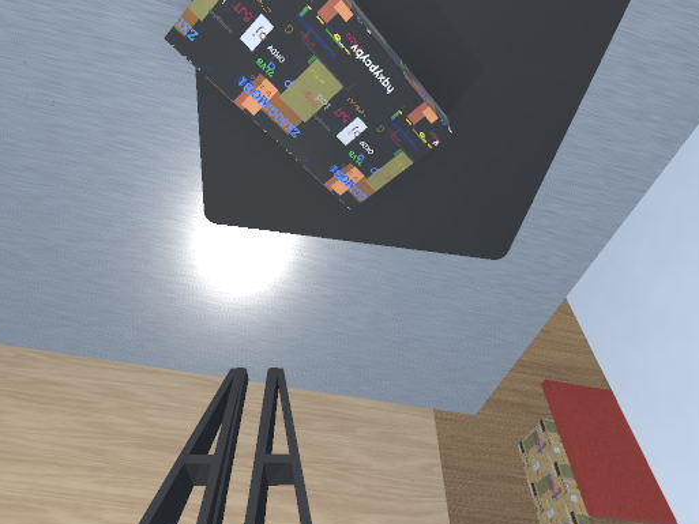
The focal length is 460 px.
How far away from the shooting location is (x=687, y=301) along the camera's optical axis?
0.586 m

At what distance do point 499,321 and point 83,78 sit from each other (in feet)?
1.346

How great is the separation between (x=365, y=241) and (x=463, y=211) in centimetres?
8.6

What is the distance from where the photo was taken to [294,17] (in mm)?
259

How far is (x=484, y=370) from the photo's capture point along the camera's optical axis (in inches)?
20.38

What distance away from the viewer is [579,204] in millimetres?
374

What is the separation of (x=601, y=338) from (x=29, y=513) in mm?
798

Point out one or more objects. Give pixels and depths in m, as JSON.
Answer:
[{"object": "box", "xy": [308, 67], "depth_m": 0.277}]

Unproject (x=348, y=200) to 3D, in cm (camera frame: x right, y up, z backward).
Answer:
(-0.1, 4.5, -33.8)

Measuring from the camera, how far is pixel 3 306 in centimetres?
46.0

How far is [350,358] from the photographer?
19.93 inches

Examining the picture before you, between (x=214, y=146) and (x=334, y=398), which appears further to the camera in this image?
(x=334, y=398)

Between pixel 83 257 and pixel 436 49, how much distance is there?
34.7 centimetres

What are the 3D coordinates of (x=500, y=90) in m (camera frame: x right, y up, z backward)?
(0.103, 0.117, -0.314)

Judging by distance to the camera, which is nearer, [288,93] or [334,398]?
[288,93]

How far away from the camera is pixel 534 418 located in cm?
203.2

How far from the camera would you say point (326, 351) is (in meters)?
0.499
